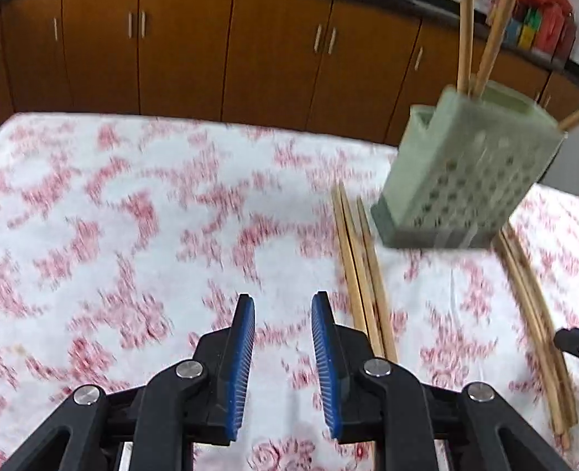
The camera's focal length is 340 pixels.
Prompt: When you look at this photo, can you tell me which of the two, the spot at pixel (164,438) or the pale green perforated utensil holder at (467,167), is positioned farther away from the camera that took it?
Response: pale green perforated utensil holder at (467,167)

Prompt: Determine the distance from the spot at pixel (164,438) to the pale green perforated utensil holder at (467,167). Report lengths in centimeters.
Response: 24.5

Prompt: Depth reading at the table at (91,246), in centimeters?
Response: 22.4

Prompt: distance from camera to the spot at pixel (149,57), in centimeters?
Response: 118.1

